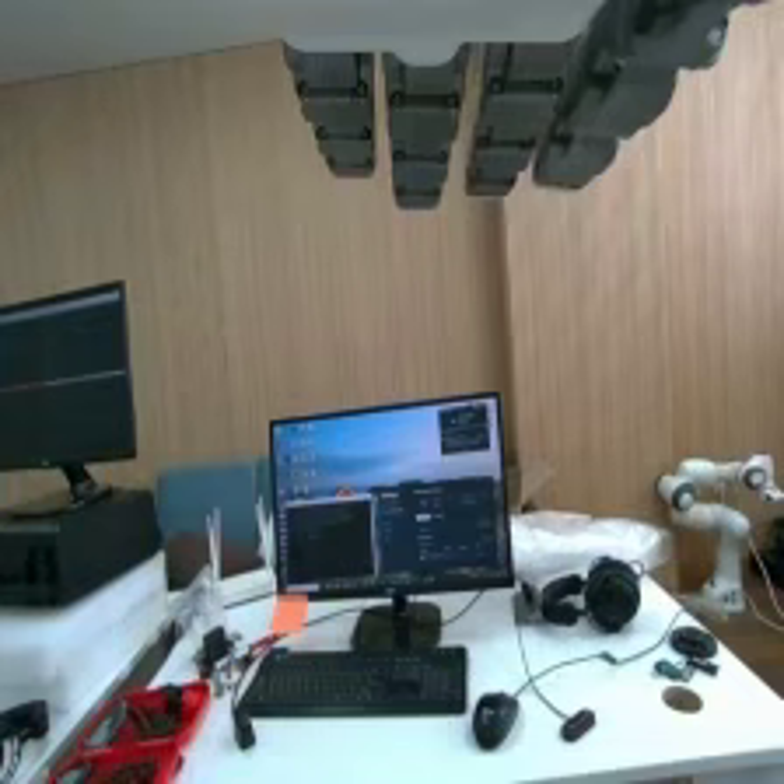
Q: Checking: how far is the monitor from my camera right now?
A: Somewhere near 109.1 cm.
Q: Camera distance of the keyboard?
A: Looks like 93.2 cm.
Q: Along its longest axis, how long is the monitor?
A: Roughly 53.7 cm at its longest.
